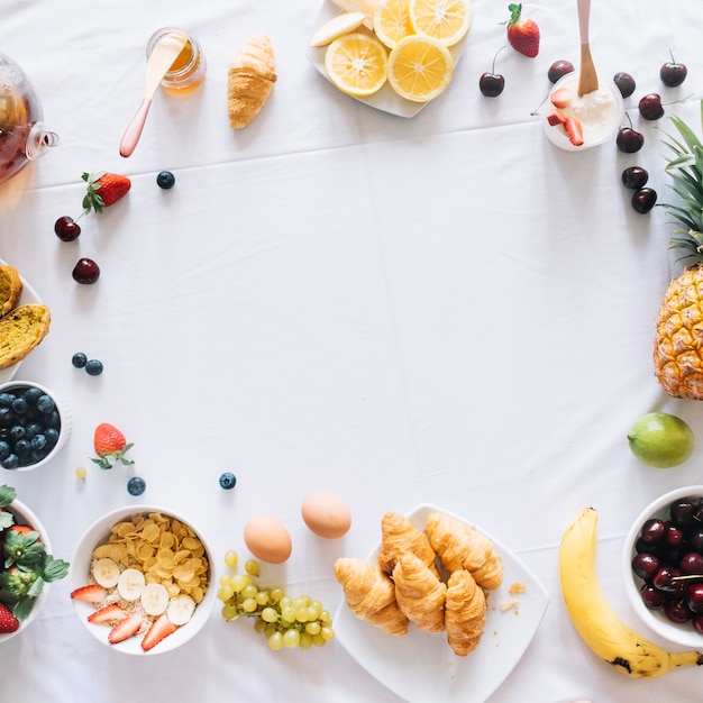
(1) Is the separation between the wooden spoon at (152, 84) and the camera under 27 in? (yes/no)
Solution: No.
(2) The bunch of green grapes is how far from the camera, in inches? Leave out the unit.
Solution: 45.8
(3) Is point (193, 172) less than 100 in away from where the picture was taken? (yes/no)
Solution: Yes.
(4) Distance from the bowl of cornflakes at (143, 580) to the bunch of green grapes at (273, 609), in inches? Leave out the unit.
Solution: 5.4
